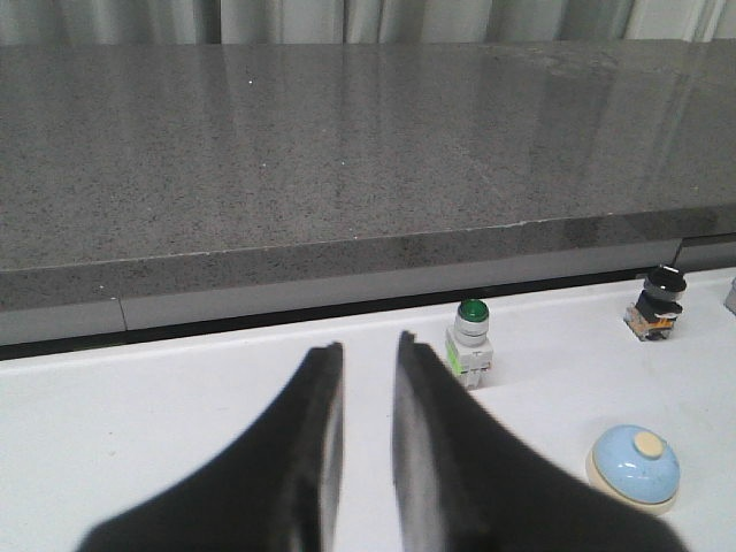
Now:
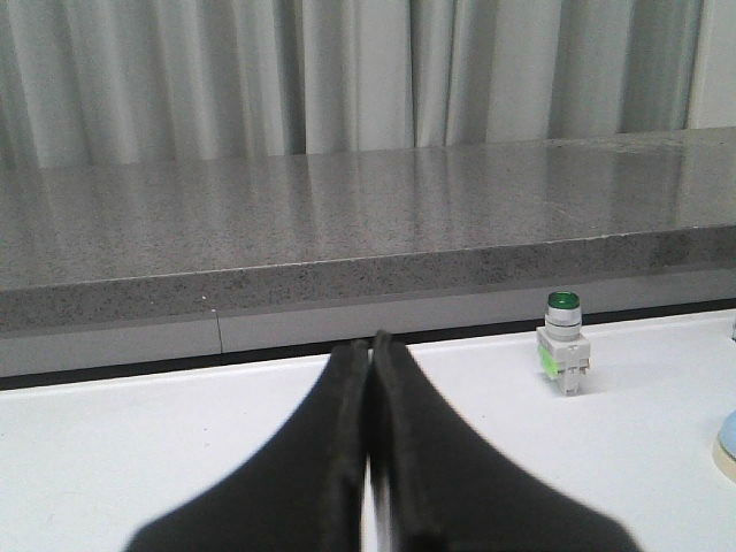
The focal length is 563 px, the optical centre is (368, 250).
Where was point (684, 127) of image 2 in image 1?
[624, 34]
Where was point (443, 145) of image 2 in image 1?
[376, 42]
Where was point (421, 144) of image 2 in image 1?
[352, 38]
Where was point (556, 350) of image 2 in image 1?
[461, 355]
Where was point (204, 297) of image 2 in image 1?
[101, 286]
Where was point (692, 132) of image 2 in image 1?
[629, 46]
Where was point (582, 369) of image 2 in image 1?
[483, 369]
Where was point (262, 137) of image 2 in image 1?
[169, 21]
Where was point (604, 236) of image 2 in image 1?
[522, 222]
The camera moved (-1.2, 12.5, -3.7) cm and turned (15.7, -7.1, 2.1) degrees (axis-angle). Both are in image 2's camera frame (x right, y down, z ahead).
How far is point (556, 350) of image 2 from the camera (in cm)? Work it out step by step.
Match in image 1: (461, 355)
Lens distortion: small
Corrected for the turn = (461, 355) rotated by (-15.7, 7.1, -2.1) degrees = (555, 529)
Disparity in y = 529 - 350 = 179 px
Pixels from centre = 529 - 250 = 279 px
Depth = (focal length × move down - pixels from centre × move ahead) / disparity = (563 × 12.5 - 279 × (-3.7)) / 179 = (7037.5 - (-1032.3)) / 179 = 8069.8 / 179 = 45.1 cm
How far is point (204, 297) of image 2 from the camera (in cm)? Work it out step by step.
Match in image 1: (101, 286)
Lens distortion: small
Corrected for the turn = (101, 286) rotated by (-15.7, 7.1, -2.1) degrees = (174, 451)
Disparity in y = 451 - 297 = 154 px
Pixels from centre = 451 - 250 = 201 px
Depth = (focal length × move down - pixels from centre × move ahead) / disparity = (563 × 12.5 - 201 × (-3.7)) / 154 = (7037.5 - (-743.7)) / 154 = 7781.2 / 154 = 50.5 cm
